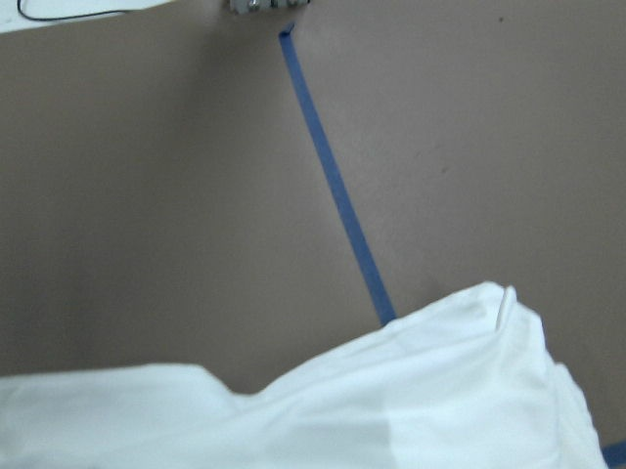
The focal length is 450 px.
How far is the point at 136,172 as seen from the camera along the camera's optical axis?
301 mm

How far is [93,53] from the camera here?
0.353m

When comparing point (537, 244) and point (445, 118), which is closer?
point (537, 244)

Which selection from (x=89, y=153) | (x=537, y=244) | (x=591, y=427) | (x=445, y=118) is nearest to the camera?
(x=591, y=427)

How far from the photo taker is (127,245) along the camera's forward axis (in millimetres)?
275

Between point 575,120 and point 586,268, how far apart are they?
123 millimetres

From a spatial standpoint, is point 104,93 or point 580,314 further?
point 104,93

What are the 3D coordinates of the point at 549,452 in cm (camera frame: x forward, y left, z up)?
(22.1, -11.5, -10.8)

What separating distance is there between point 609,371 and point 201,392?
0.723 feet

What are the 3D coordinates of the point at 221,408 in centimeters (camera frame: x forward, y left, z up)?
(22.9, 4.7, -8.9)

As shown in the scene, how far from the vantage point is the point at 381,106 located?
335 millimetres

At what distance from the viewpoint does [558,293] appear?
0.267 metres

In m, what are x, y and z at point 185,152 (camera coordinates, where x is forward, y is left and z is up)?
(0.310, 0.088, 0.055)

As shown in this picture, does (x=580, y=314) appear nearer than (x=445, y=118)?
Yes

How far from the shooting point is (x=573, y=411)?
23.5 cm

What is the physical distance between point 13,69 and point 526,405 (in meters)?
0.415

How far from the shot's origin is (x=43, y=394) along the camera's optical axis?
0.760 ft

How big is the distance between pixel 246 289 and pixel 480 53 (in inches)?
10.65

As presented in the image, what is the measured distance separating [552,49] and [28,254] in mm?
415

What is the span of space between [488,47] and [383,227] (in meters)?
0.197

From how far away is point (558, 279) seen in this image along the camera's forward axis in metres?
0.272

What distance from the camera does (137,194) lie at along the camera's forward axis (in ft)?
0.960

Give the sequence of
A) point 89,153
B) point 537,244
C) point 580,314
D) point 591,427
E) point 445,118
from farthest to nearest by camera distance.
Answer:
point 445,118
point 89,153
point 537,244
point 580,314
point 591,427
